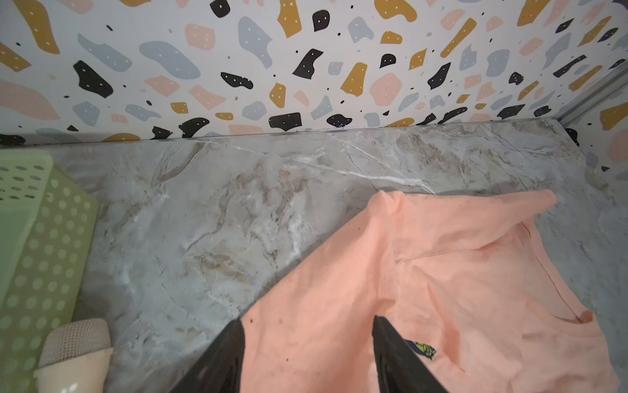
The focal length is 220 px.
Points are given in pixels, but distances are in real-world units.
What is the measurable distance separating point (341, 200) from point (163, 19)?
0.288 metres

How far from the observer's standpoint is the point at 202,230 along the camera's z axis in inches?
11.40

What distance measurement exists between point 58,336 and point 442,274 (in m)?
0.424

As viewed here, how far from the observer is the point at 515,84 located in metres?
0.419

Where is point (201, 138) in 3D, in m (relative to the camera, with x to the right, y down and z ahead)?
(-0.172, -0.100, 0.351)

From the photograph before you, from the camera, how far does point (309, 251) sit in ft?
0.978

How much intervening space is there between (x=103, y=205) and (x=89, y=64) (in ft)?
0.506

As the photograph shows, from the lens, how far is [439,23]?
29.7 cm

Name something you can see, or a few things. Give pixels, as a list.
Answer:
- pale green perforated basket [41, 238]

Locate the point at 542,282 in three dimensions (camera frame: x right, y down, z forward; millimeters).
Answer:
(345, 106, 326)

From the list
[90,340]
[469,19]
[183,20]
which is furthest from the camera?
[469,19]

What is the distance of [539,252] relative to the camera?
0.347m

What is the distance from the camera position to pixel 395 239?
0.321 metres

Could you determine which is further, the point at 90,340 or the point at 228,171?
the point at 228,171

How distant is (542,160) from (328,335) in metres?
0.525

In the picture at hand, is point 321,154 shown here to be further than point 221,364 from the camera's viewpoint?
Yes

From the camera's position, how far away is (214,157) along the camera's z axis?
1.104ft

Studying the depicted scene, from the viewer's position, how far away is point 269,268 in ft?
0.925
